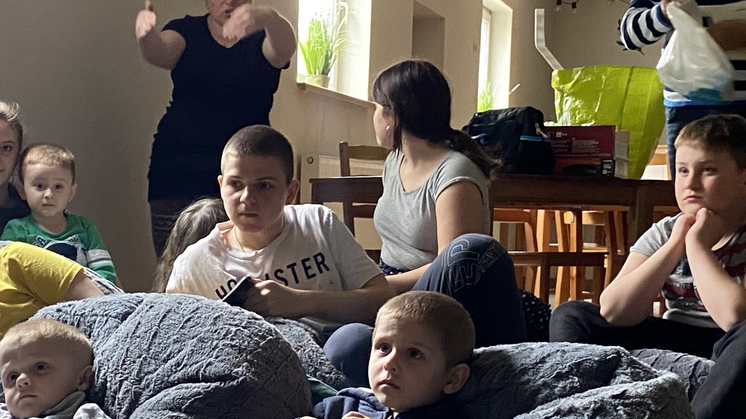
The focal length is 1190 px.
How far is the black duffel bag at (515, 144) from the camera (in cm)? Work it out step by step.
Edge pixels: (464, 129), (544, 129)
Real size: about 23.3 cm
Size in the image = 544 - 464 = 80 px
Depth = focal length * real size / size in the image = 1190 * 23.3 / 80 = 346.6 cm
